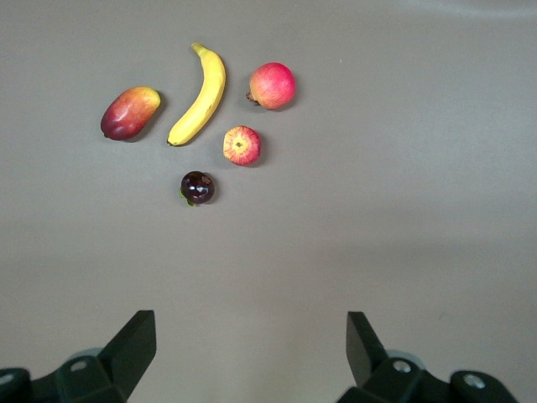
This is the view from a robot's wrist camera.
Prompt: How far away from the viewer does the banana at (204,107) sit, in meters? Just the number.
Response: 0.578

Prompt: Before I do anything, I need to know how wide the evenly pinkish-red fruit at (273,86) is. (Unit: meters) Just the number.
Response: 0.078

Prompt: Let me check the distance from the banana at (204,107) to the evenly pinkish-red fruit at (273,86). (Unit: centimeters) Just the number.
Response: 13.1

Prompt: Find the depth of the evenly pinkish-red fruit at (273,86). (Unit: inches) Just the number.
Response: 21.2

